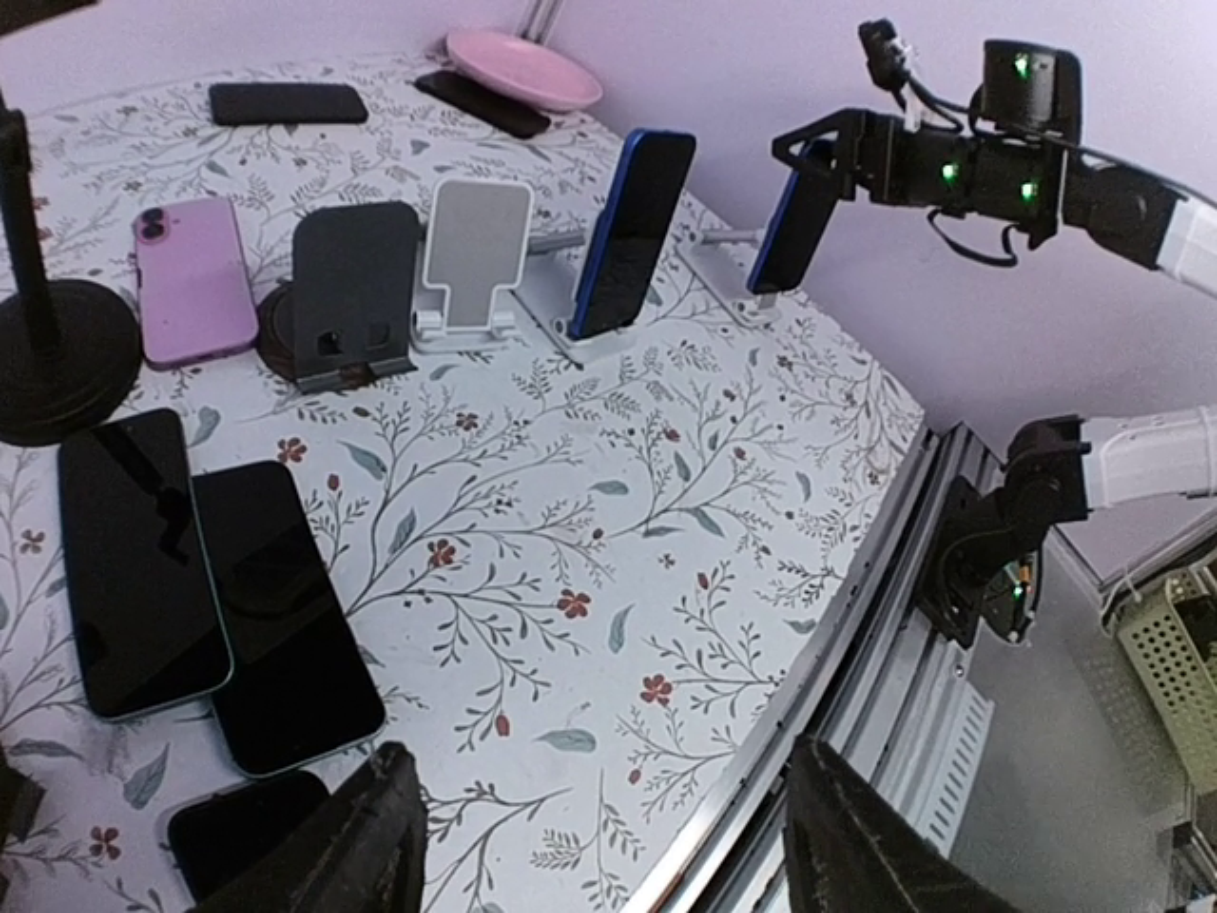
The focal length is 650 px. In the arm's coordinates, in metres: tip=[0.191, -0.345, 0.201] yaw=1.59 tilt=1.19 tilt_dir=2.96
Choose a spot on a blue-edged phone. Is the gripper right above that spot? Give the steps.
Blue-edged phone: at (656, 160)
Where the gripper would land: (403, 841)
Error right in the image ~ 0.057 m
Error up in the image ~ 0.349 m
Image right, in the arm's axes = (cos(yaw), sin(yaw)) = (cos(1.59), sin(1.59)) = (-0.019, 1.000)
Image up, in the arm's axes = (-sin(yaw), cos(yaw)) = (-1.000, -0.019)
Move = error right * image right + error up * image up = 0.057 * (-0.019, 1.000) + 0.349 * (-1.000, -0.019) = (-0.350, 0.050) m
New position = tip + move = (0.191, -0.345) + (-0.350, 0.050) = (-0.159, -0.295) m
Distance to move = sqrt((-0.350)**2 + 0.050**2) = 0.354 m
Lined up (within 0.02 m)? 0.354 >= 0.02, so no
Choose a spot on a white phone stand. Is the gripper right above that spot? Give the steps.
White phone stand: at (476, 252)
Where the gripper would land: (403, 841)
Error right in the image ~ -0.024 m, ignoring height (the point only appears right of the landing spot because of the viewpoint)
Error up in the image ~ 0.306 m
Image right, in the arm's axes = (cos(yaw), sin(yaw)) = (cos(1.59), sin(1.59)) = (-0.019, 1.000)
Image up, in the arm's axes = (-sin(yaw), cos(yaw)) = (-1.000, -0.019)
Move = error right * image right + error up * image up = -0.024 * (-0.019, 1.000) + 0.306 * (-1.000, -0.019) = (-0.306, -0.030) m
New position = tip + move = (0.191, -0.345) + (-0.306, -0.030) = (-0.115, -0.375) m
Distance to move = sqrt((-0.306)**2 + (-0.030)**2) = 0.307 m
Lined up (within 0.02 m)? 0.307 >= 0.02, so no
